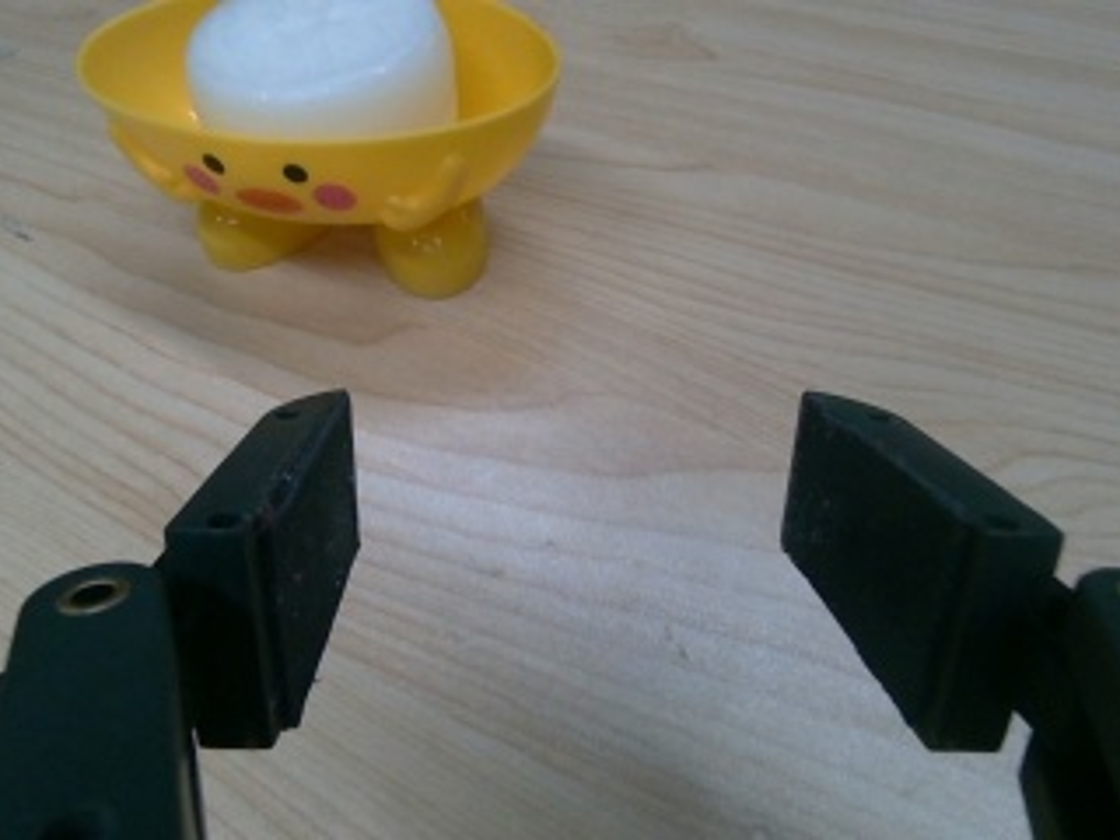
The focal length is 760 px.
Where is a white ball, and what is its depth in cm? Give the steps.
Pixel: (306, 68)
Opposite edges: (190, 70), (453, 70)
Span in pixels = 453 - 190 = 263 px
Real span: about 6.2 cm
Distance from the camera = focal length * real span / span in pixels = 760 * 6.2 / 263 = 17.9 cm
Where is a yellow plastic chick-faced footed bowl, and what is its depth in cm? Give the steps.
Pixel: (404, 183)
Opposite edges: (120, 148), (526, 148)
Span in pixels = 526 - 120 = 406 px
Real span: about 10.1 cm
Distance from the camera = focal length * real span / span in pixels = 760 * 10.1 / 406 = 18.9 cm
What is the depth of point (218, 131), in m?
0.18
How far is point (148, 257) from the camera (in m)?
0.23
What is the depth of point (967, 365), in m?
0.19
